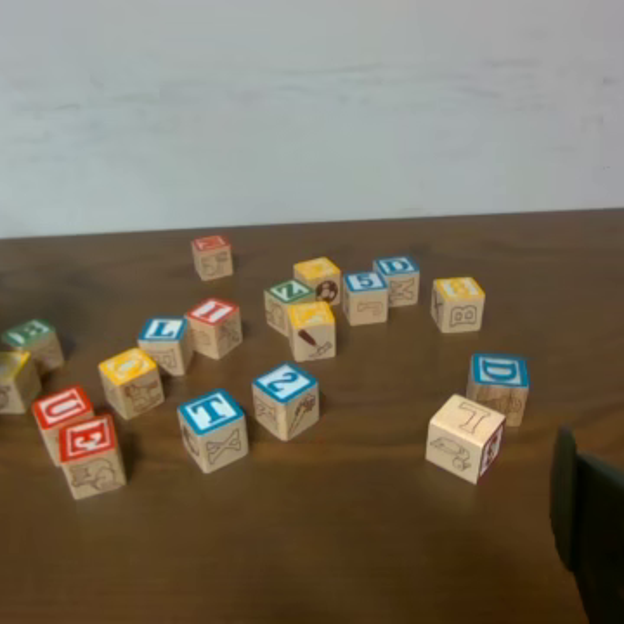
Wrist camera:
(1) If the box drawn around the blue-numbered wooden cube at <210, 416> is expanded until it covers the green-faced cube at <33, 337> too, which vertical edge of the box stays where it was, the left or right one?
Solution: Right.
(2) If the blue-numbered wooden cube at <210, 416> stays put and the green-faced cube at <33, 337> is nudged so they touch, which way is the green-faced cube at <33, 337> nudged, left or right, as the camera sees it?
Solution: Right.
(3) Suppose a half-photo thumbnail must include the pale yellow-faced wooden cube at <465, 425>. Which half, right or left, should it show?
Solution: Right.
